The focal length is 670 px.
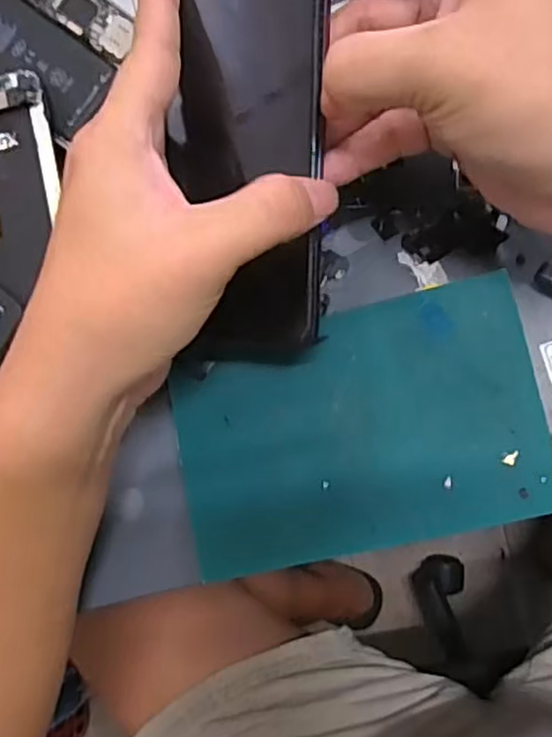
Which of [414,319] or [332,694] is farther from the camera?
[332,694]

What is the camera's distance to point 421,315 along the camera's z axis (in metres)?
0.292

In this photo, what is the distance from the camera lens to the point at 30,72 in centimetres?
35.4

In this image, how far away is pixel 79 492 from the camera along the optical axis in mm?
280

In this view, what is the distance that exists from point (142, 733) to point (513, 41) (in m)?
0.549

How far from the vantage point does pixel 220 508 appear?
1.011ft

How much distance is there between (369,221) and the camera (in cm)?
32.2

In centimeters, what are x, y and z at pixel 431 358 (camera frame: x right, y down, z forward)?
(6.9, -0.4, 28.8)

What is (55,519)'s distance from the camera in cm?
27.8

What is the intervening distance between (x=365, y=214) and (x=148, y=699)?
1.409 feet

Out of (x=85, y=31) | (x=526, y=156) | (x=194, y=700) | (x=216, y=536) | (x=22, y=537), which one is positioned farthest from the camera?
(x=194, y=700)

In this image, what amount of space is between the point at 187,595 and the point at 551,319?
408mm

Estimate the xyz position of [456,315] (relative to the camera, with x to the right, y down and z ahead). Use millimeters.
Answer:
(81, -24, 288)

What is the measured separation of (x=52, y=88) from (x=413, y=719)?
1.693 feet

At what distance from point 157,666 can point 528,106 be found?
1.634ft

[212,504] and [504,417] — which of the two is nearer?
[504,417]

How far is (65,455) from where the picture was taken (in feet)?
0.852

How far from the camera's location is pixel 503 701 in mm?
531

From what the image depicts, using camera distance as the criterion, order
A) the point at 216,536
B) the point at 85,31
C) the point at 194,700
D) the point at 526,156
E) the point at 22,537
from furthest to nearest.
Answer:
the point at 194,700
the point at 85,31
the point at 216,536
the point at 22,537
the point at 526,156

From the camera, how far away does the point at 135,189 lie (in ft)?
0.801

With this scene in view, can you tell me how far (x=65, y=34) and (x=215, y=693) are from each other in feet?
1.514

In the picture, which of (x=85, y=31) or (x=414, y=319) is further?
(x=85, y=31)

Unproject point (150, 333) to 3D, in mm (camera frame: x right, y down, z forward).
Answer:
(-43, -12, 240)
